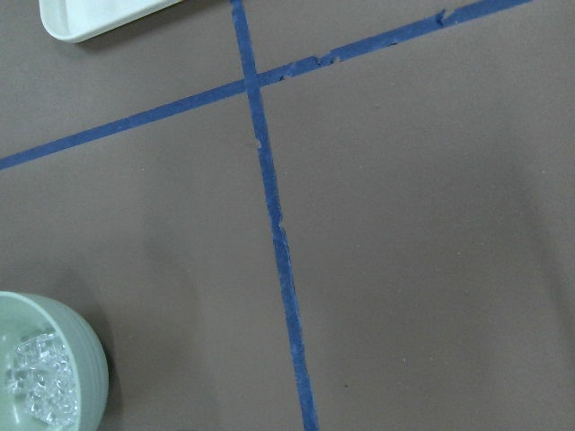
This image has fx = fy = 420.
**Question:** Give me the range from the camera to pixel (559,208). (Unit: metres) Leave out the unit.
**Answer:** 0.235

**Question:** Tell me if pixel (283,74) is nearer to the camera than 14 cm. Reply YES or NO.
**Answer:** NO

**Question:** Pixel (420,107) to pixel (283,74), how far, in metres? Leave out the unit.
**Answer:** 0.096

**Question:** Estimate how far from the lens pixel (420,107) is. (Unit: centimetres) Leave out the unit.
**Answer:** 26.1

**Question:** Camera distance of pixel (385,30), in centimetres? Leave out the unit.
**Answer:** 27.0

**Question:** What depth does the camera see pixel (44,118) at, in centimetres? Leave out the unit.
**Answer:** 35.3

